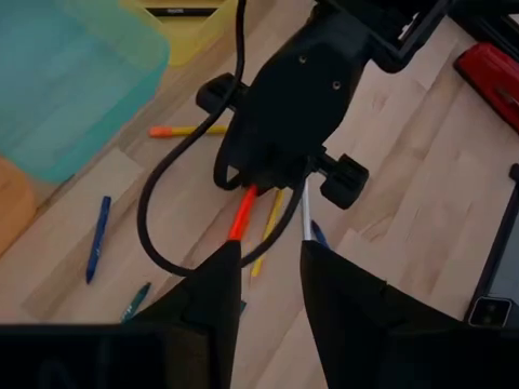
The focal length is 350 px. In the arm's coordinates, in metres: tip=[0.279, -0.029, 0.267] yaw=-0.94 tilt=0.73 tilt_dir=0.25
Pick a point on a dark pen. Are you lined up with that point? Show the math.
Dark pen: pixel (95, 252)
Spot straight below the gripper: (169, 297)
Error right in the image ≈ -0.076 m
Error up in the image ≈ 0.042 m
Image right, in the arm's axes = (cos(yaw), sin(yaw)) = (cos(-0.94), sin(-0.94)) = (0.590, -0.808)
Image up, in the arm's axes = (-sin(yaw), cos(yaw)) = (0.808, 0.590)
Move = error right · image right + error up · image up = -0.076 · (0.590, -0.808) + 0.042 · (0.808, 0.590) = (-0.011, 0.086) m
Goal = tip + move = (0.279, -0.029) + (-0.011, 0.086) = (0.268, 0.057) m
Distance to move = √((-0.011)² + 0.086²) = 0.087 m
Lined up (within 0.02 m)? 0.087 ≥ 0.02, so no
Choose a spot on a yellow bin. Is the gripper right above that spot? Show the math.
Yellow bin: pixel (191, 32)
Spot straight below the gripper: (169, 297)
Error right in the image ≈ 0.005 m
Error up in the image ≈ 0.322 m
Image right, in the arm's axes = (cos(yaw), sin(yaw)) = (cos(-0.94), sin(-0.94)) = (0.590, -0.808)
Image up, in the arm's axes = (-sin(yaw), cos(yaw)) = (0.808, 0.590)
Move = error right · image right + error up · image up = 0.005 · (0.590, -0.808) + 0.322 · (0.808, 0.590) = (0.263, 0.186) m
Goal = tip + move = (0.279, -0.029) + (0.263, 0.186) = (0.542, 0.157) m
Distance to move = √(0.263² + 0.186²) = 0.322 m
Lined up (within 0.02 m)? 0.322 ≥ 0.02, so no
